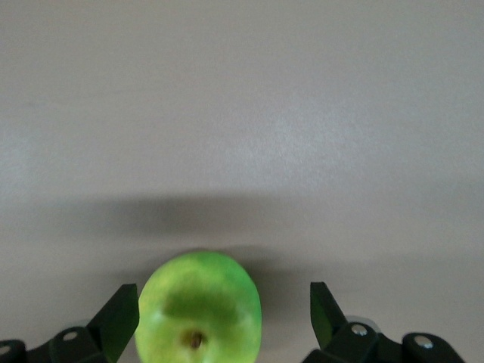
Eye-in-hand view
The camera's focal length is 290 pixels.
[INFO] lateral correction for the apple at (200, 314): Left
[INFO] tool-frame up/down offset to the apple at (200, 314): Down by 1.3 cm
